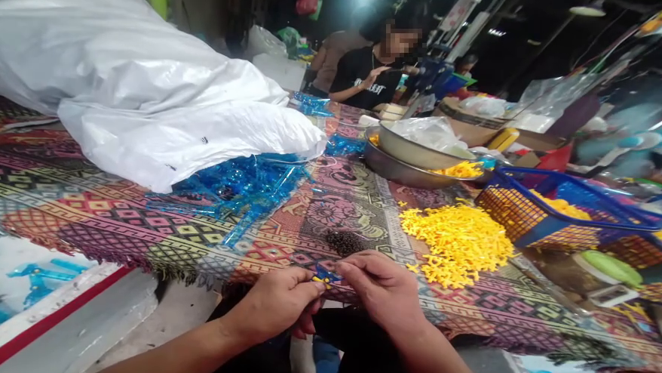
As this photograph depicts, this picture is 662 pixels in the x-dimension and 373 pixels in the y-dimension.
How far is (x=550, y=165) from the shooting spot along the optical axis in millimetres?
830

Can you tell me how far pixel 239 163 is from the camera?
1.621ft

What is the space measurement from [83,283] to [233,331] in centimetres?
33.6

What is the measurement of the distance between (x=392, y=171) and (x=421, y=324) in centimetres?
53.4

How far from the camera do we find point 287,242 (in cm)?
36.6

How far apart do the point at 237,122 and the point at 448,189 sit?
649 mm

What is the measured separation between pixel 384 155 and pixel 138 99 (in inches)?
21.53

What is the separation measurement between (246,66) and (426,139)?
18.61 inches

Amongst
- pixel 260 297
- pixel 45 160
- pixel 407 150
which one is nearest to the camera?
pixel 260 297

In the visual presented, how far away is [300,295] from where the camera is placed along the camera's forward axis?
20.9 centimetres

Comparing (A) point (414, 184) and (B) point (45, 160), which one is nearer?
(B) point (45, 160)

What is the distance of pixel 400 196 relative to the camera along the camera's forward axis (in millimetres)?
655

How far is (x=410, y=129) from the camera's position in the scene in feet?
2.150

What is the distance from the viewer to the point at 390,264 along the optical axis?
255 mm

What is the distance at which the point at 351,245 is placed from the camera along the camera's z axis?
1.317 ft

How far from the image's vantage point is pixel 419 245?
1.585ft

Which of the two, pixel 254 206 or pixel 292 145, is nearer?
pixel 254 206

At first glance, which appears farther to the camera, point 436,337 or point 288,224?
point 288,224

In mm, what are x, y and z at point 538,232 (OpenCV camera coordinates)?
(423, 135, 573)

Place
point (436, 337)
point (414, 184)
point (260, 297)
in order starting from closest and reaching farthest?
point (260, 297)
point (436, 337)
point (414, 184)

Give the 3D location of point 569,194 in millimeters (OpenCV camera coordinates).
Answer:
(595, 38, 743)

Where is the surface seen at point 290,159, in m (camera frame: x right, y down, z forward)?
(-0.101, -0.084, 0.580)

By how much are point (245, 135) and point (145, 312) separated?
0.795 meters
